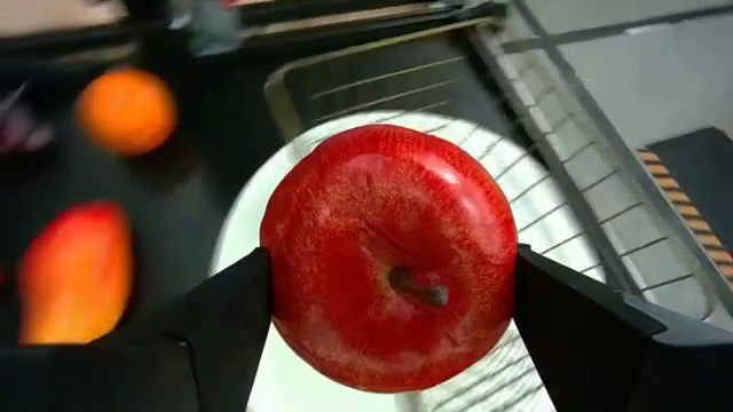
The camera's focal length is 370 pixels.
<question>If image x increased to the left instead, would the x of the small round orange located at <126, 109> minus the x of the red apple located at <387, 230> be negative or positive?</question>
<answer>Positive</answer>
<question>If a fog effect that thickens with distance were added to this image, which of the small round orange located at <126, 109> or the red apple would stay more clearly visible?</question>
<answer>The red apple</answer>
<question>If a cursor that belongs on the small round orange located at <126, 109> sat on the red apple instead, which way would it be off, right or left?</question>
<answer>Right</answer>
